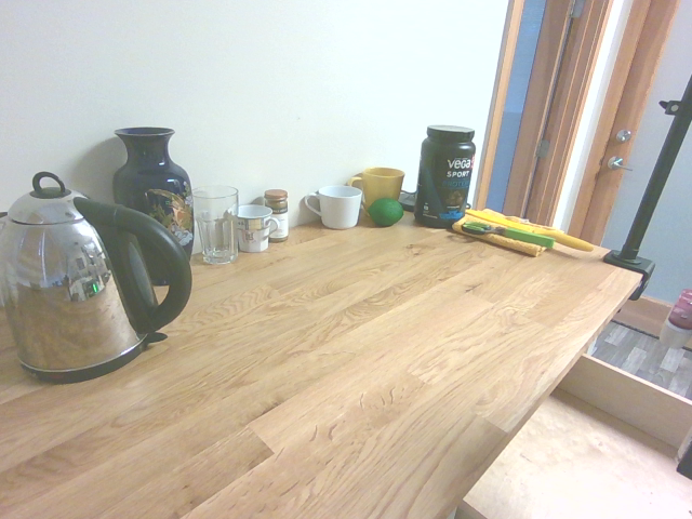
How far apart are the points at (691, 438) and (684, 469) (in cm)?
4.9
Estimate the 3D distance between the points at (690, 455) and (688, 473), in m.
0.025
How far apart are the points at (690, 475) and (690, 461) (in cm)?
1.9
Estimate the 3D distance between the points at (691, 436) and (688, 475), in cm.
5.0
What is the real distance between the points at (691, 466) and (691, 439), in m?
0.049
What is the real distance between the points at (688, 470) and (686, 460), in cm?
1.4
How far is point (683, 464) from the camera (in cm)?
44.8
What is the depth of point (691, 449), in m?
0.436
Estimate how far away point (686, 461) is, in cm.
44.5
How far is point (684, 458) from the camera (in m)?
0.445
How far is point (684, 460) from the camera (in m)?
0.446
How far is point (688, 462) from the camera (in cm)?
44.4
